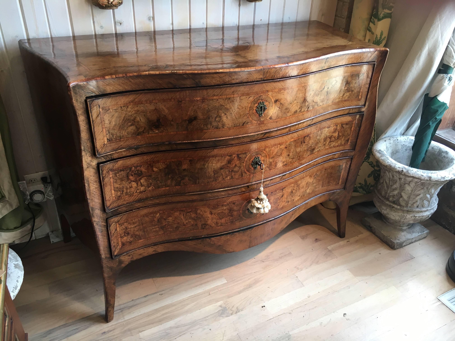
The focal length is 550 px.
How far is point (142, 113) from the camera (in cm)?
176.8
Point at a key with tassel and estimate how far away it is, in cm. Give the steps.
Location: (261, 197)
Endpoints: (258, 156), (259, 212)
Span in the image = √((259 − 258)² + (212 − 156)²) = 56 px
True span ≈ 21.1 cm
Depth = focal length × true span / span in the image = 550 × 21.1 / 56 = 207.2 cm
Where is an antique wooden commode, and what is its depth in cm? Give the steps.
Location: (200, 133)
Endpoints: (47, 155), (374, 106)
Span in the image = √((374 − 47)² + (155 − 106)²) = 331 px
True span ≈ 118.3 cm
Depth = focal length × true span / span in the image = 550 × 118.3 / 331 = 196.6 cm
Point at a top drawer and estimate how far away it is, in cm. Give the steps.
Location: (221, 109)
Endpoints: (93, 127), (369, 84)
Span in the image = √((369 − 93)² + (127 − 84)²) = 279 px
True span ≈ 94.0 cm
Depth = focal length × true span / span in the image = 550 × 94.0 / 279 = 185.3 cm
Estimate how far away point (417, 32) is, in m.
2.403
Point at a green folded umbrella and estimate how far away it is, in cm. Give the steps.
Location: (427, 128)
Endpoints: (413, 167), (437, 97)
Span in the image = √((437 − 413)² + (167 − 97)²) = 74 px
True span ≈ 32.7 cm
Depth = focal length × true span / span in the image = 550 × 32.7 / 74 = 243.0 cm
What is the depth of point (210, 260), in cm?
245.7
